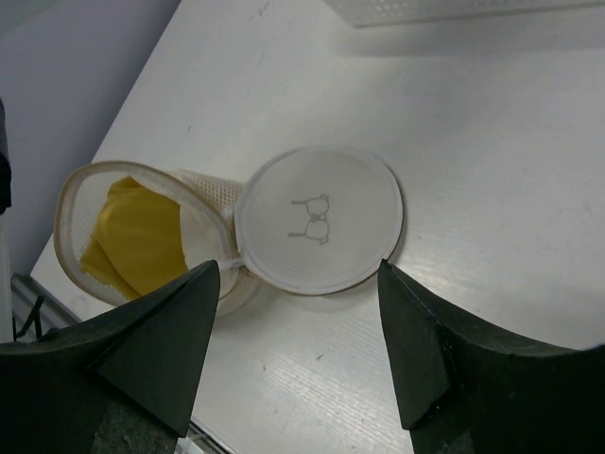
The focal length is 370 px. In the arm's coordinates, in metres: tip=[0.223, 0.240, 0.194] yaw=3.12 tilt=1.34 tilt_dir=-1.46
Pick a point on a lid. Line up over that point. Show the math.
Lid: at (319, 210)
Going straight down, the gripper lands at: (418, 334)
Offset right in the image ≈ -0.080 m
Offset up in the image ≈ 0.122 m
Image right, in the arm's axes = (cos(yaw), sin(yaw)) = (cos(3.12), sin(3.12)) = (-1.000, 0.022)
Image up, in the arm's axes = (-sin(yaw), cos(yaw)) = (-0.022, -1.000)
Move = offset right × image right + offset up × image up = -0.080 × (-1.000, 0.022) + 0.122 × (-0.022, -1.000) = (0.077, -0.124) m
Goal = tip + move = (0.223, 0.240) + (0.077, -0.124) = (0.300, 0.116) m
Distance to move = √(0.077² + (-0.124)²) = 0.146 m
Already lined up (within 0.02 m)? 0.146 ≥ 0.02, so no
